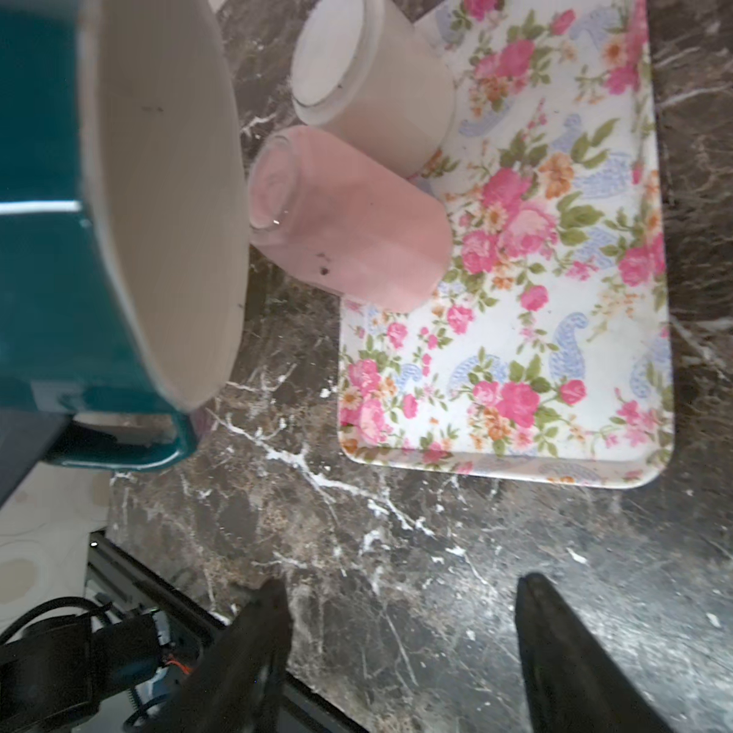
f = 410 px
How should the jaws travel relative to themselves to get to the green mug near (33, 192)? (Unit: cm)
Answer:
Left: 4.5cm, up: 8.2cm, back: 0.7cm
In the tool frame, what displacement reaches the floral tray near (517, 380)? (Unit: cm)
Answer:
Right: 6.7cm, down: 2.8cm, forward: 14.5cm
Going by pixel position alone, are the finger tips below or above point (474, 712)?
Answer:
Above
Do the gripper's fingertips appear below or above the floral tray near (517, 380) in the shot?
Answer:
Below
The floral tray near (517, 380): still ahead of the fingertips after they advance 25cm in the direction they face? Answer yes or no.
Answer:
No
